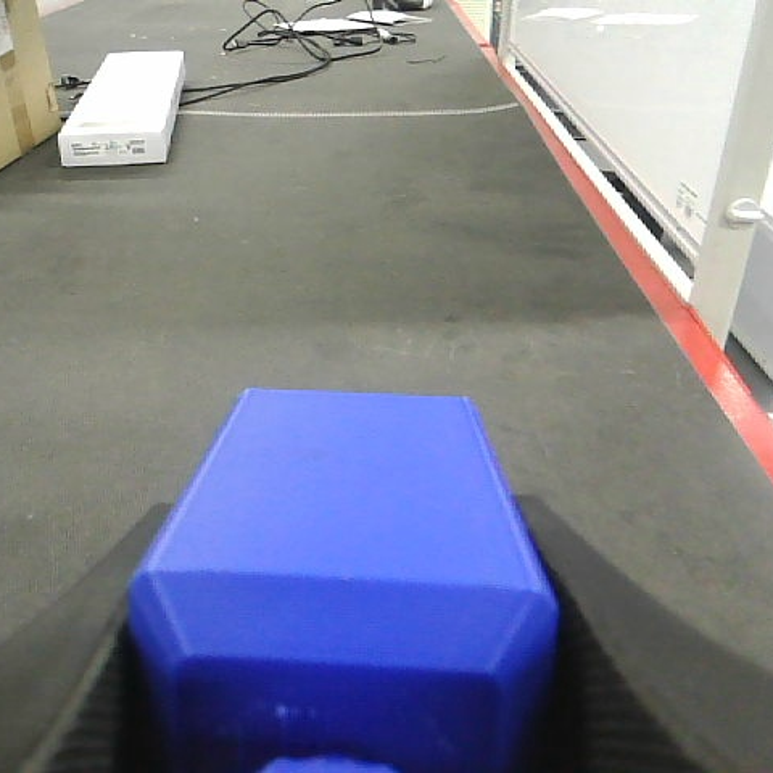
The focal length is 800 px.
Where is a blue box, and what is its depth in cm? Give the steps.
Location: (343, 596)
Edge pixels: (132, 581), (546, 581)
Span in the image = 546 - 132 = 414 px
True span ≈ 4.6 cm
Distance from the camera = focal length * true span / span in the image = 800 * 4.6 / 414 = 8.9 cm
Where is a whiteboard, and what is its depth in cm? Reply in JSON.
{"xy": [643, 73], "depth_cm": 90.4}
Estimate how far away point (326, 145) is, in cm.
117.5
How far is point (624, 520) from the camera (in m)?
0.479
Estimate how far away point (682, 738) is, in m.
0.065
